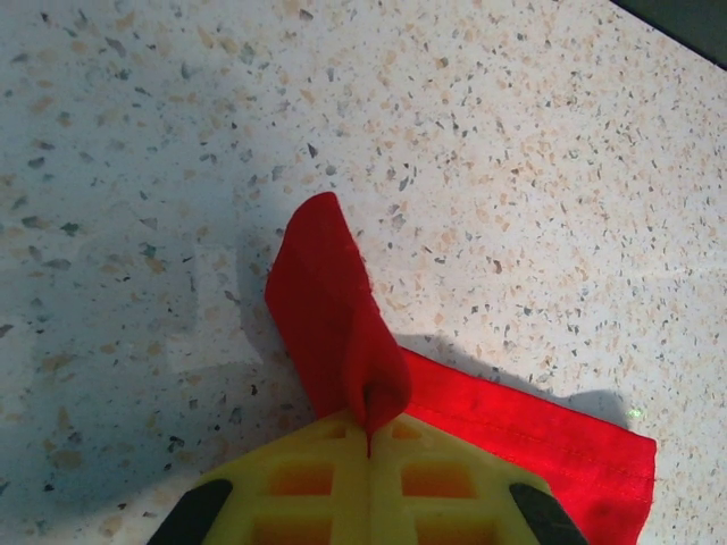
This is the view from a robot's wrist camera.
please estimate depth for the surface at (47,334)
Give it in m.
roughly 0.080m
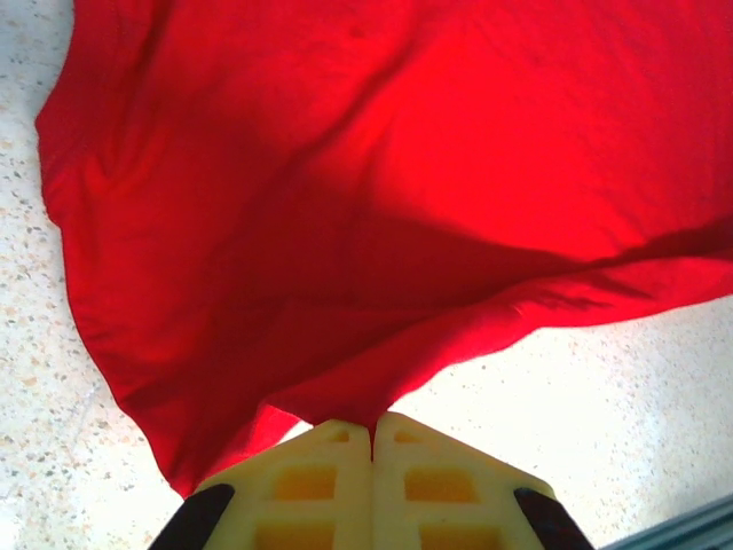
please estimate depth for the surface at (25,207)
Give it in m.
roughly 0.208m
